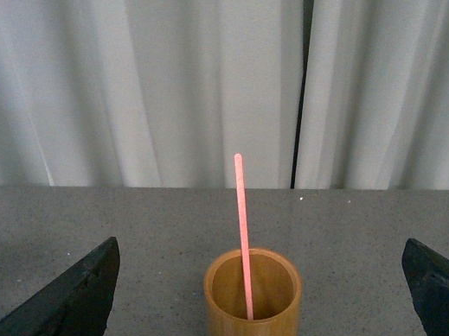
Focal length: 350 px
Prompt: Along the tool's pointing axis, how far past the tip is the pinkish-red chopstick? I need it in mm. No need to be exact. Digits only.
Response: 184

